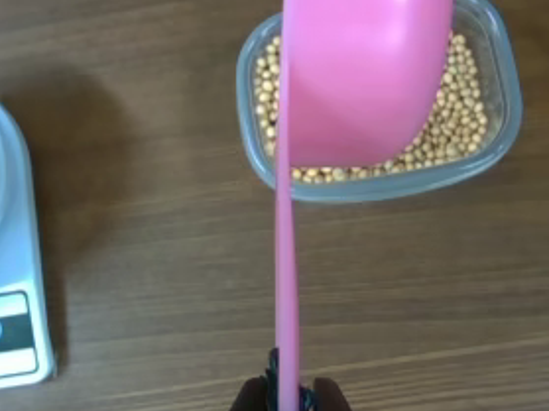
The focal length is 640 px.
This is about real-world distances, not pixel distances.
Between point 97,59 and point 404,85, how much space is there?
1.312 ft

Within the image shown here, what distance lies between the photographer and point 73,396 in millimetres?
439

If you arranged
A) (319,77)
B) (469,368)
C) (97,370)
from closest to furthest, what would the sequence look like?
(319,77) → (469,368) → (97,370)

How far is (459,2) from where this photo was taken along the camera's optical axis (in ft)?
1.202

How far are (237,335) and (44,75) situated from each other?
9.24 inches

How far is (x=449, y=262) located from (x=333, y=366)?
102mm

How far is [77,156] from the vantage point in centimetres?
45.8

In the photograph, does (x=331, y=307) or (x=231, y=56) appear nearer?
(x=331, y=307)

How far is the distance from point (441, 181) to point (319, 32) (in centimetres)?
27.4

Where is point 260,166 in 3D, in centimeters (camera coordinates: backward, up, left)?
(-36.7, 2.3, 0.8)

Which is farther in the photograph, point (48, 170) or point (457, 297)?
point (48, 170)

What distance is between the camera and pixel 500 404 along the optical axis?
1.328 ft

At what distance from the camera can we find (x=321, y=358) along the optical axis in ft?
1.383

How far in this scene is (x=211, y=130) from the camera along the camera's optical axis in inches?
17.62

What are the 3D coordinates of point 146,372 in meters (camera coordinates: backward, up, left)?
(-0.435, -0.112, 0.085)

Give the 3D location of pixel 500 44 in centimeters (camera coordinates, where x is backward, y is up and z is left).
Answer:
(-35.4, 9.2, -12.9)

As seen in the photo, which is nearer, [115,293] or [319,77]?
[319,77]

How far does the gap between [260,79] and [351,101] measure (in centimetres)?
27.7

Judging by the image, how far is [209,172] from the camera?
445 millimetres

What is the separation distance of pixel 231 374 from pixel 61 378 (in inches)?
4.59

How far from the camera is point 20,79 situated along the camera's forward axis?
470mm

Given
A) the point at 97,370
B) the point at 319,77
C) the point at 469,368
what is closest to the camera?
the point at 319,77

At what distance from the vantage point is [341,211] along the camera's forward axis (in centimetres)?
43.0
